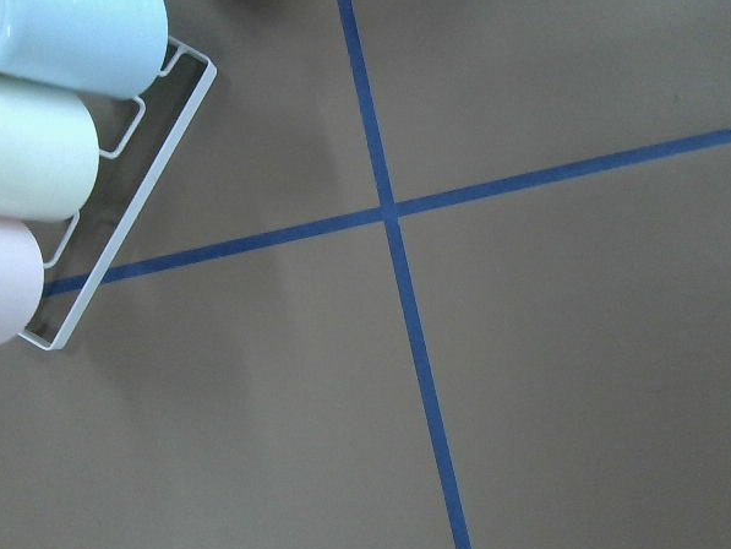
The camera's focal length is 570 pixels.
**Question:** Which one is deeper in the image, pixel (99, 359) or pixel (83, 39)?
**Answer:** Pixel (99, 359).

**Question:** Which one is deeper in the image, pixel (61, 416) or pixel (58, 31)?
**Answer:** Pixel (61, 416).

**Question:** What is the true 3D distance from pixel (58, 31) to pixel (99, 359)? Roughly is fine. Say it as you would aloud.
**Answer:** Nine inches.

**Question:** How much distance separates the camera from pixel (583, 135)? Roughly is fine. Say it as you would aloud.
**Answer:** Fifteen inches.

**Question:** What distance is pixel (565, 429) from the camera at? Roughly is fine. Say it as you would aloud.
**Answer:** Fifteen inches.

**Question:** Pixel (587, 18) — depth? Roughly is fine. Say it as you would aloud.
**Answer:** Fifteen inches.

